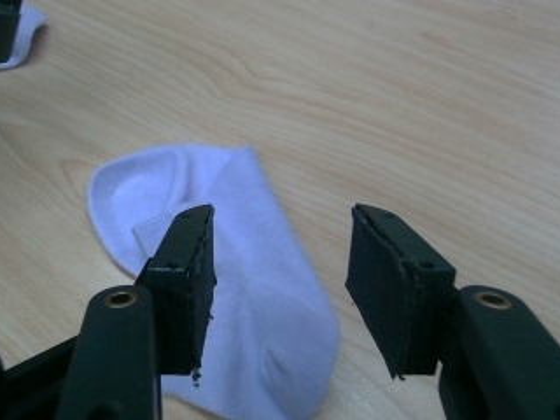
Question: How much greater is the camera distance to the spot at (307, 49) than to the spot at (60, 118) in millimeters?
Answer: About 44 millimeters.

Question: quick q: the spot at (478, 25) under 200 millimeters from the cam? (yes/no)
Answer: No.

Question: Is the spot at (342, 107) or the spot at (23, 228) the nearer one?
Answer: The spot at (23, 228).

Question: Estimate the camera's range to the spot at (504, 224). Give it in millimeters.
Answer: About 188 millimeters.

Question: What depth does the camera see the spot at (95, 210) at in millimeters?
Answer: About 172 millimeters.

